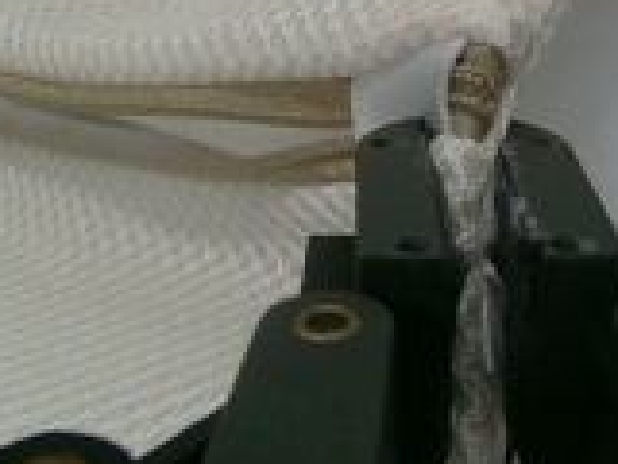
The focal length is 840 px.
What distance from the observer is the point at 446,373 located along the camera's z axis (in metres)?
0.078

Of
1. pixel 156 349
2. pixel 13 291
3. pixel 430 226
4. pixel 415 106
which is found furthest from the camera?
pixel 13 291

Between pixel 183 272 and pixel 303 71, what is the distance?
0.150 feet

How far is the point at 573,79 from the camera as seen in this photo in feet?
0.627

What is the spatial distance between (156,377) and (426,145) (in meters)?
0.069

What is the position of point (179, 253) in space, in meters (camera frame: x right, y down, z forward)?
(-0.024, 0.004, 0.163)

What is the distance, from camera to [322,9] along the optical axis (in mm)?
136

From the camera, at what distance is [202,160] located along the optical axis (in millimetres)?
168

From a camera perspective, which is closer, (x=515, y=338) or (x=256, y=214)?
(x=515, y=338)

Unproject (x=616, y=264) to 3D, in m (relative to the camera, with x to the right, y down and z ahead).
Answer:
(0.027, 0.003, 0.073)

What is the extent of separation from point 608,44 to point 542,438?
0.471ft

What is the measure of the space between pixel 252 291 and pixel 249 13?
0.165ft

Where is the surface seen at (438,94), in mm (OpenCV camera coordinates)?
(17, -18, 109)

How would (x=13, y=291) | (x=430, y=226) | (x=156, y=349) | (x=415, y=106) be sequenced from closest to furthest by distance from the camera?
(x=430, y=226) < (x=415, y=106) < (x=156, y=349) < (x=13, y=291)

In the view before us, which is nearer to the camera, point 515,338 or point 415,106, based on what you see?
point 515,338

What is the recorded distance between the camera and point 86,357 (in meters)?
0.154

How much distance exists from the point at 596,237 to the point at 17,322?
0.124 m

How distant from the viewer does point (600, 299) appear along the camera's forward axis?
74 mm

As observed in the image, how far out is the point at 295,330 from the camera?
0.233 feet

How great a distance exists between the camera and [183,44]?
6.15 inches

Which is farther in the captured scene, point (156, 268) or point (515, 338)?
point (156, 268)

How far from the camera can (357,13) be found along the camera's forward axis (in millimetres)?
130

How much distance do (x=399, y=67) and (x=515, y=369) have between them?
0.181 ft
